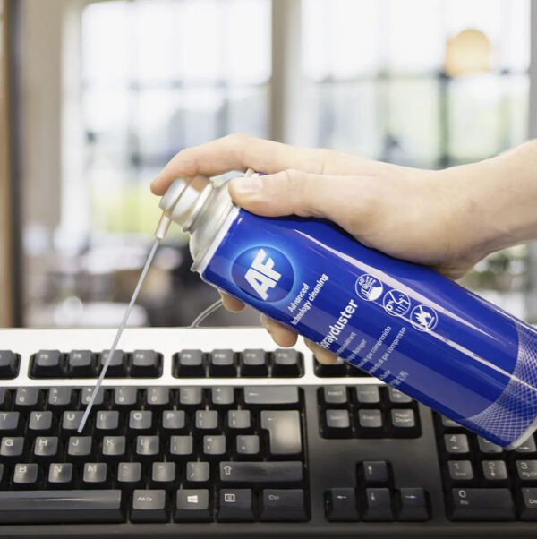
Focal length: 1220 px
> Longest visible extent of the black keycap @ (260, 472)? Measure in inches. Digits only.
1.8
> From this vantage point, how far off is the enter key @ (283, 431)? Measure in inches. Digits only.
27.3
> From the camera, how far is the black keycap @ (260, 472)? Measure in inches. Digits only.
26.3
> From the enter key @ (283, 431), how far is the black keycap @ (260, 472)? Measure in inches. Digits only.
1.3
